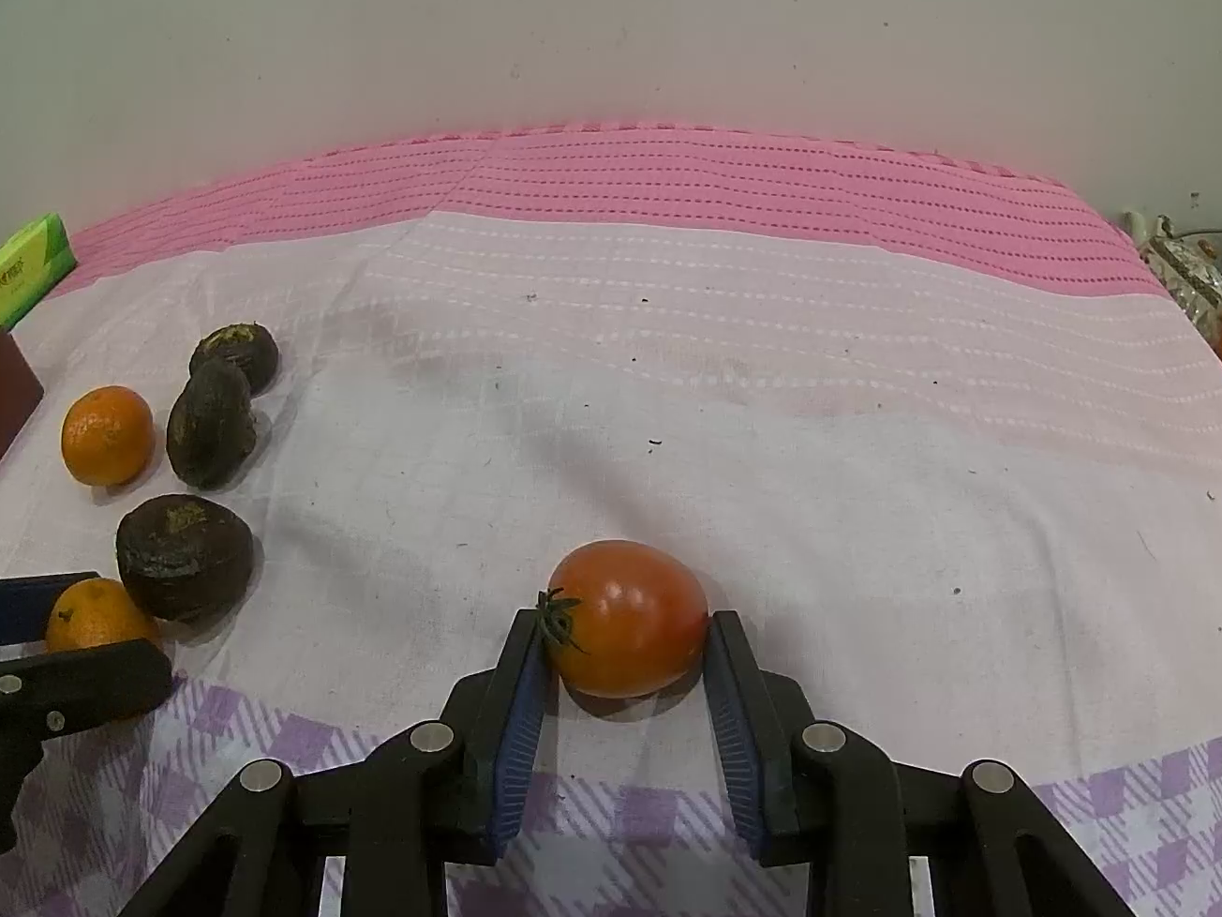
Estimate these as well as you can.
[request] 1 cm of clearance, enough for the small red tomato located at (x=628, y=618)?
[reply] no
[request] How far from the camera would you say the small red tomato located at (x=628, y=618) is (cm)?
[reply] The distance from the camera to the small red tomato located at (x=628, y=618) is 10.3 cm.
